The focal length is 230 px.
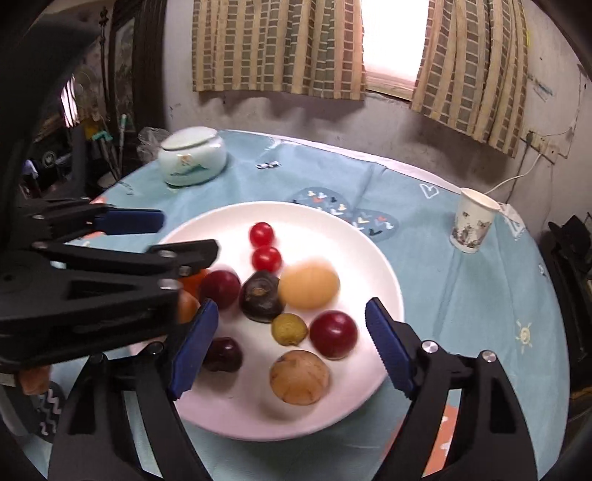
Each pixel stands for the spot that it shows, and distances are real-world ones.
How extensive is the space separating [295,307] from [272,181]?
0.826 ft

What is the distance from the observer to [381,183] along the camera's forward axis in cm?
39.0

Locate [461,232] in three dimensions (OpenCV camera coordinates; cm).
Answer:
(24.6, -1.4, 26.6)

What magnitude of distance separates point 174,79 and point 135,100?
0.944 feet

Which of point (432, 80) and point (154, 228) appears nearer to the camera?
point (154, 228)

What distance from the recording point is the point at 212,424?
0.10 metres

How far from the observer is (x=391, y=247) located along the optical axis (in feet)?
0.90

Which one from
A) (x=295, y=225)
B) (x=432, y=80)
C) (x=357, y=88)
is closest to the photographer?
(x=295, y=225)

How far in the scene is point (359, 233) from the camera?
24.3cm

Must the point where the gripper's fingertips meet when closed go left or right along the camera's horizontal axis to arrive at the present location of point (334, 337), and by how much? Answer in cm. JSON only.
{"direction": "right", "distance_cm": 2.9}

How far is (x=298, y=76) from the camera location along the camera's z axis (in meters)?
0.67

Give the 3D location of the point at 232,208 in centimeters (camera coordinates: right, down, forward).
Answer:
(-7.5, -4.1, 27.4)

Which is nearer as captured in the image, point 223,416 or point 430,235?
point 223,416

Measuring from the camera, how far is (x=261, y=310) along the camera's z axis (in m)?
0.18

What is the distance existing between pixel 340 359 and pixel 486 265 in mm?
270

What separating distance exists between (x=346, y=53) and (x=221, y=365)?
0.94 meters

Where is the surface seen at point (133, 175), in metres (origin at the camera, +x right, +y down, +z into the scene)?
(-0.350, -0.144, 0.392)

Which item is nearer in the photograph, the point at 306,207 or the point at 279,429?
the point at 279,429

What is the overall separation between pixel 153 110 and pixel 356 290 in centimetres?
160.2

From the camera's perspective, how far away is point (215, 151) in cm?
36.3

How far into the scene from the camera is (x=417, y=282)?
0.767ft

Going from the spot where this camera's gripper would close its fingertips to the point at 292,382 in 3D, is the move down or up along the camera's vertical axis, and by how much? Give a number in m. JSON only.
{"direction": "down", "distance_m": 0.054}

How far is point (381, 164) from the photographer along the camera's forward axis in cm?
45.2

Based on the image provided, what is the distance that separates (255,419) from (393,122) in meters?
0.99

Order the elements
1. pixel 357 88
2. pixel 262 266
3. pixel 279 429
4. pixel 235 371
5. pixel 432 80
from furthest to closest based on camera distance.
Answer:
pixel 357 88 → pixel 432 80 → pixel 262 266 → pixel 235 371 → pixel 279 429

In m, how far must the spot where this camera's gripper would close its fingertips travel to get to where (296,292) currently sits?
0.05

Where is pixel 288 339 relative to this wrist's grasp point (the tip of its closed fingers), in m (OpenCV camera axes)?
(-0.005, 0.039, 0.036)
